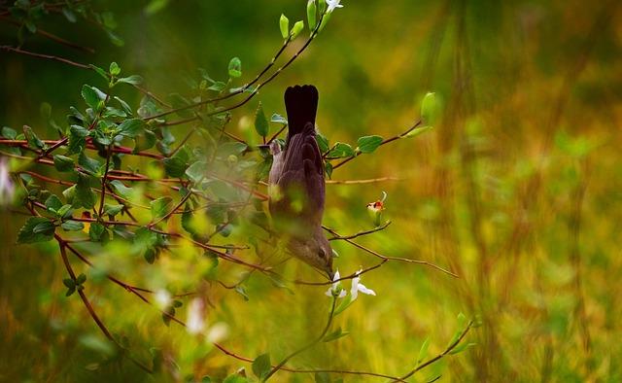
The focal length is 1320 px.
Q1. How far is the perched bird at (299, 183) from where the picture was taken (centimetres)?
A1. 89

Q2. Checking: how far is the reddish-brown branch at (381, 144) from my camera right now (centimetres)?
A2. 94

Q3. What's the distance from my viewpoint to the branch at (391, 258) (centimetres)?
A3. 96

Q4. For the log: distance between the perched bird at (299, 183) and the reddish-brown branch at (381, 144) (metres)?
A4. 0.08

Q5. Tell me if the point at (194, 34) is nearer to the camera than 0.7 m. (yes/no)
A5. no

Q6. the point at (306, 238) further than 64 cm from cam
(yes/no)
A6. yes

